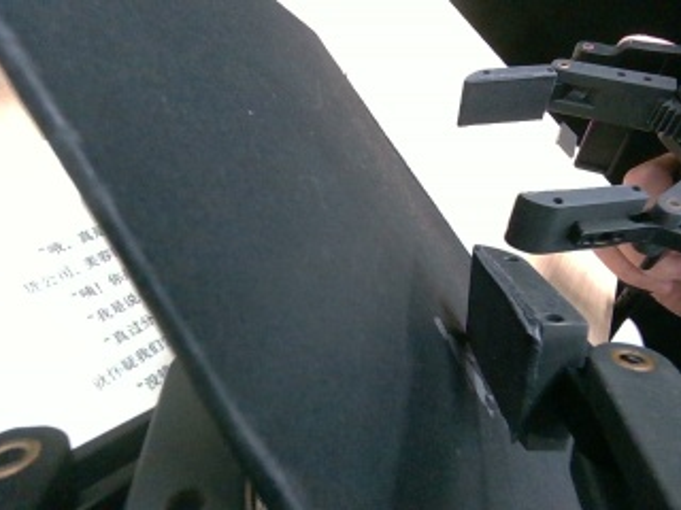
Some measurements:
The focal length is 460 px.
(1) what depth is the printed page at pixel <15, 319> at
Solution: 4.8 inches
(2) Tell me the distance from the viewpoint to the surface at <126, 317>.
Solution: 5.4 inches
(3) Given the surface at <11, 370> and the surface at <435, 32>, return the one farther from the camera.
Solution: the surface at <435, 32>
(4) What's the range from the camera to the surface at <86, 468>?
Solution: 2.5 inches
